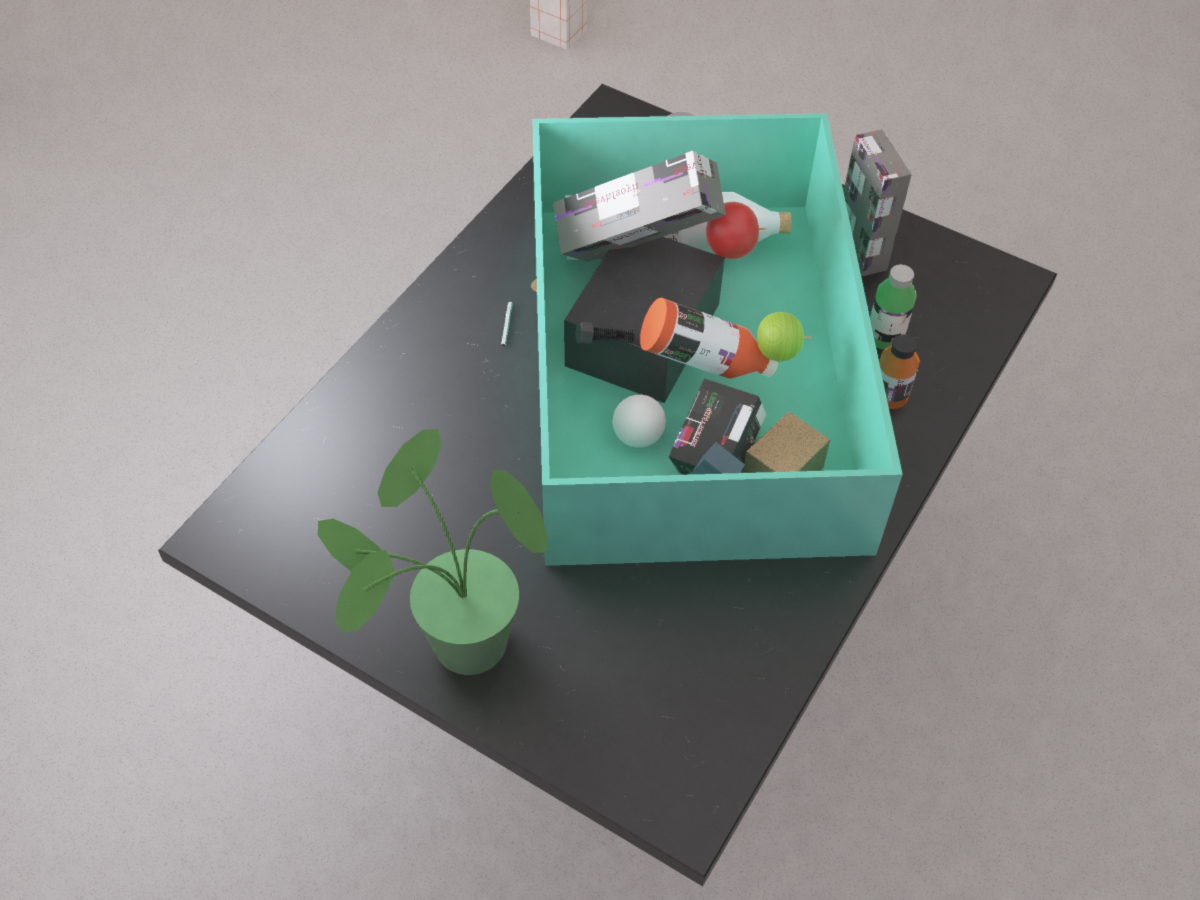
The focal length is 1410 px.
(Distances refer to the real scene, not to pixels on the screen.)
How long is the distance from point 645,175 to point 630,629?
0.575 metres

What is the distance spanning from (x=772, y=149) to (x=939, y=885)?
3.689ft

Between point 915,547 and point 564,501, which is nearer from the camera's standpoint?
point 564,501

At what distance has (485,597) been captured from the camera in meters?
1.541

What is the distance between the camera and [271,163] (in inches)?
119.69

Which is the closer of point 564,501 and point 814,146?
point 564,501

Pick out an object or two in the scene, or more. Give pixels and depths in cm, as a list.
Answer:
- bottle (702, 341): 172.1 cm
- box (875, 198): 186.7 cm

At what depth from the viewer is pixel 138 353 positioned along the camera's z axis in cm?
272.4

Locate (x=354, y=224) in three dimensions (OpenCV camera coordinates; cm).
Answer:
(-51.1, -46.9, 293.6)

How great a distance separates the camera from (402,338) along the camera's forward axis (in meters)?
1.896

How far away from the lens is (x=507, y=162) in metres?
3.053

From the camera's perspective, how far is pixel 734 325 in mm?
1754

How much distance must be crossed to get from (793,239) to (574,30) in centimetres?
145.7

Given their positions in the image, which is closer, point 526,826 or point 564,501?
point 564,501

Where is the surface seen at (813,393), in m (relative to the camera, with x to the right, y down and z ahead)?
(0.279, -0.074, 1.847)

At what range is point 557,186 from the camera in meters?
1.995

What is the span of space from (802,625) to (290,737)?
3.246 ft

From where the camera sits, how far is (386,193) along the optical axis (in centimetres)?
299.1
